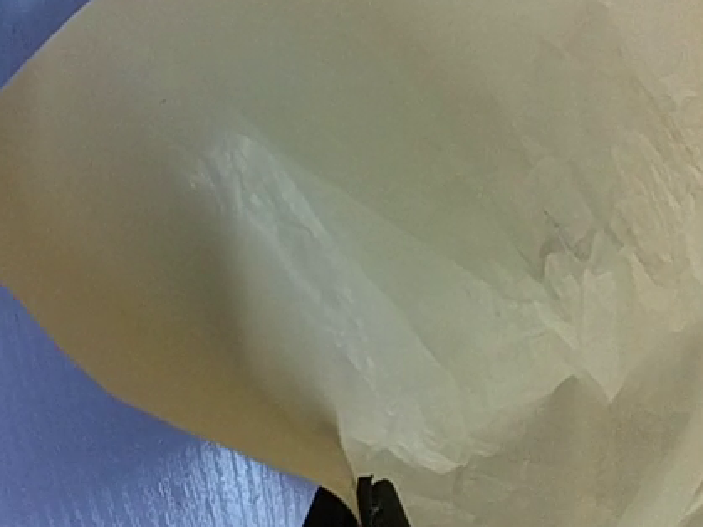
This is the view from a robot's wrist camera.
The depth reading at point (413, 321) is 12.3 centimetres.
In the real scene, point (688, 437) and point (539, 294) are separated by 12.6 centimetres, point to point.
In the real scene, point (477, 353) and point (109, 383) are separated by 8.3 centimetres, point to point.
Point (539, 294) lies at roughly 14.3 centimetres from the camera.
